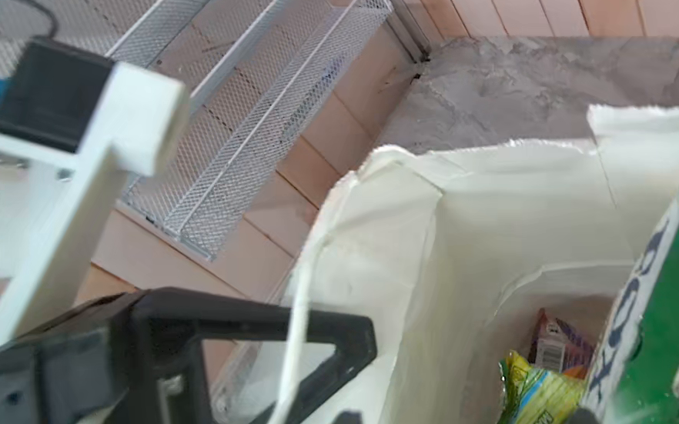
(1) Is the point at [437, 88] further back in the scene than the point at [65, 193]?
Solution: yes
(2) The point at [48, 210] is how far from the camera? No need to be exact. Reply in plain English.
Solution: It's 192 millimeters away.
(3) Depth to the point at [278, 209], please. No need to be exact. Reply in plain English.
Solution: Around 689 millimeters.
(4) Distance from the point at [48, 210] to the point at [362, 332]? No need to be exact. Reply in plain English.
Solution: Close to 108 millimeters.
